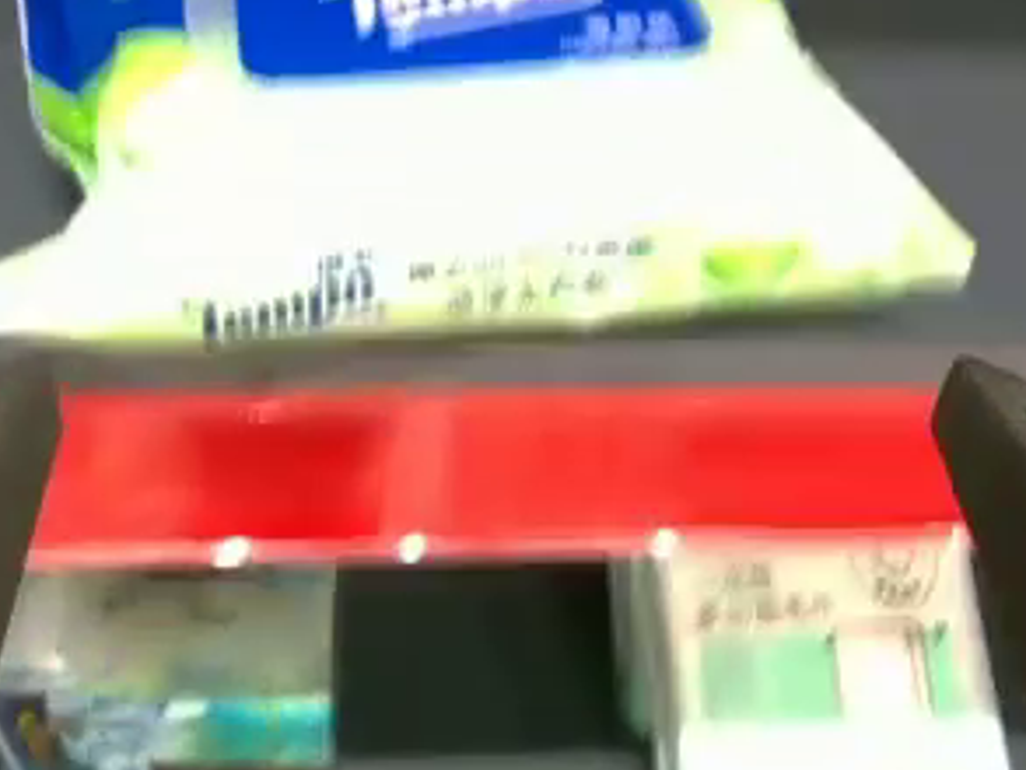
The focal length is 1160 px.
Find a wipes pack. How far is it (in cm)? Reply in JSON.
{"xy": [418, 120], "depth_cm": 23.2}
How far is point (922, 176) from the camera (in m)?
0.31
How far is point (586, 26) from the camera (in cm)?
24.3
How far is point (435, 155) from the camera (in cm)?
23.1
